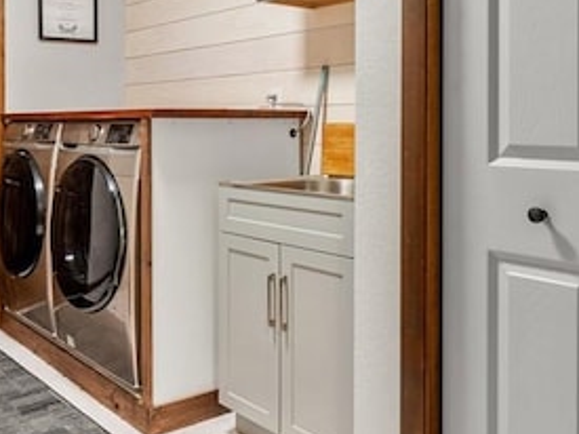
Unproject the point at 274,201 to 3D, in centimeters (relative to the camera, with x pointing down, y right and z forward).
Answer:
(-6, -6, 226)

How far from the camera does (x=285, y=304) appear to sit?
2267 millimetres

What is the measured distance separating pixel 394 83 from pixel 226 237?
3.39 feet

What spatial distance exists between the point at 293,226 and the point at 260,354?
1.59ft

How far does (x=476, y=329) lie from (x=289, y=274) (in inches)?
29.9

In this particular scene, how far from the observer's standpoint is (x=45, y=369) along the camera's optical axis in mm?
3071

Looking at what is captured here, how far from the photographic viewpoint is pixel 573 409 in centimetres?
147

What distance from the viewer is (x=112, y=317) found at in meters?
2.60

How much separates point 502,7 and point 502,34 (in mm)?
57

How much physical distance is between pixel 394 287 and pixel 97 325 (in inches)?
56.8

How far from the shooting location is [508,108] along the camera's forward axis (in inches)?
58.8

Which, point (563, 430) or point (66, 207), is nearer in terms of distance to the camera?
point (563, 430)

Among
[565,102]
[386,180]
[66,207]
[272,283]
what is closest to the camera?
[565,102]

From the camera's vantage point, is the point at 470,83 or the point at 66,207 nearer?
the point at 470,83

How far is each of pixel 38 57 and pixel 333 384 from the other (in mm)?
2609

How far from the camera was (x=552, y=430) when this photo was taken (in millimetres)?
1504

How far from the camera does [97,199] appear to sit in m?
2.62

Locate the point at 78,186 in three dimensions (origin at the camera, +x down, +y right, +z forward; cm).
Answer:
(-13, -87, 274)

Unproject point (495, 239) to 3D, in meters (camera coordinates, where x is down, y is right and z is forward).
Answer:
(0.04, 0.43, 1.55)

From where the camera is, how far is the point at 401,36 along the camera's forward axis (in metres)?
1.60

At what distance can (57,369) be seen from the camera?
3054mm

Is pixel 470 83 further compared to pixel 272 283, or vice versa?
pixel 272 283

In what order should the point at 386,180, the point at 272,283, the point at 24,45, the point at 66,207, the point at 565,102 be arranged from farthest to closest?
the point at 24,45, the point at 66,207, the point at 272,283, the point at 386,180, the point at 565,102
